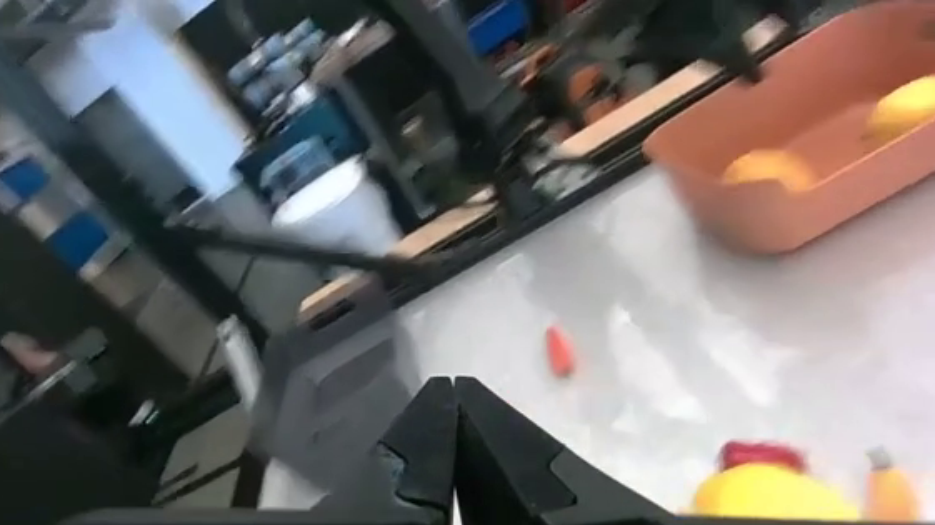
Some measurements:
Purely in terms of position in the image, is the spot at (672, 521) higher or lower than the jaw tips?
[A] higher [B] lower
B

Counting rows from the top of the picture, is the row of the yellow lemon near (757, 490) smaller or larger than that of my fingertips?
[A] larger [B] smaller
A

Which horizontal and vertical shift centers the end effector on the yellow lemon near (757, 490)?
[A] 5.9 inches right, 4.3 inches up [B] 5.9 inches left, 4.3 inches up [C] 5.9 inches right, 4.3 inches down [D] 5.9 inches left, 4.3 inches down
C

